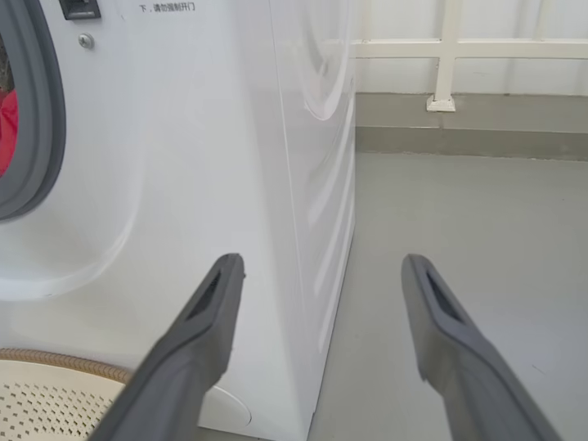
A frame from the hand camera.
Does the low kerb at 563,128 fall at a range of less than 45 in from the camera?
yes

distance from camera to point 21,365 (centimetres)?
Around 42.3 cm.

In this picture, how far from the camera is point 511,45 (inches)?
Close to 33.2 in.

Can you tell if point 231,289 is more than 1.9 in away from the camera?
yes

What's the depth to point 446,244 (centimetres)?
It's roughly 68.6 cm from the lens.

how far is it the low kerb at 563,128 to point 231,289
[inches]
I'd say 38.9 in.

